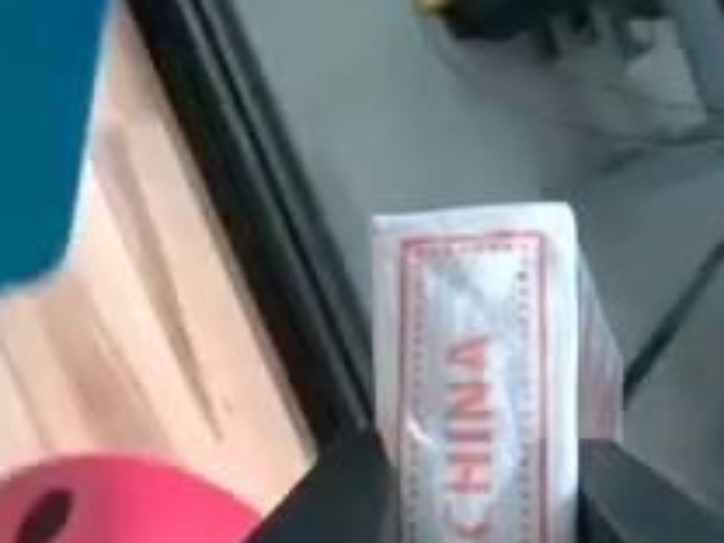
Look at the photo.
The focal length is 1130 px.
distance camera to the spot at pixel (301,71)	2397 mm
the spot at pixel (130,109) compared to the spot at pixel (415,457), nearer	the spot at pixel (415,457)
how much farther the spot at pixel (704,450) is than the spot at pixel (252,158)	3181 mm
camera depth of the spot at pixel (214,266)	391 mm
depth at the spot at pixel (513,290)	97 mm
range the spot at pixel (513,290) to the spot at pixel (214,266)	301 mm
